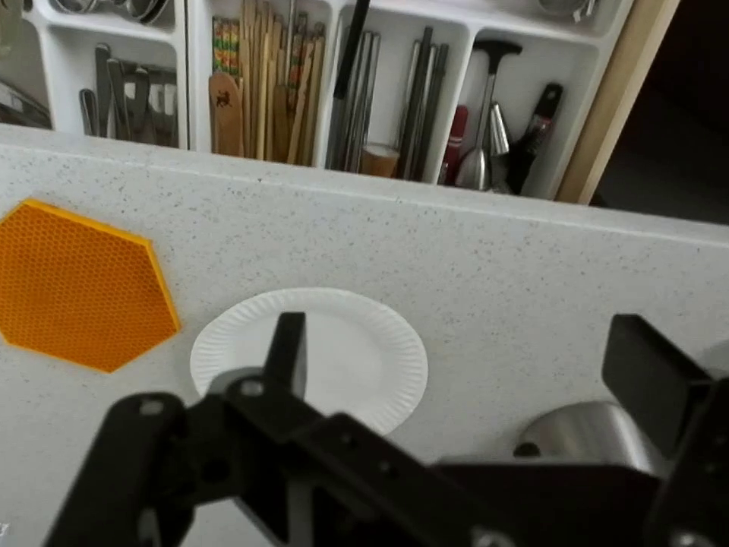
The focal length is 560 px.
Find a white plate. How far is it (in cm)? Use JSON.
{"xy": [364, 357], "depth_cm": 54.4}
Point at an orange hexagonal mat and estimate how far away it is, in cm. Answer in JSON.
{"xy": [76, 289], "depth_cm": 49.0}
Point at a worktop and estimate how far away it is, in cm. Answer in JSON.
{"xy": [504, 267], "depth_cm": 47.9}
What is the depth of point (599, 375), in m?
0.558
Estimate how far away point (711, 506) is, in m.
0.076
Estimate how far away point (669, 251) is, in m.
0.468
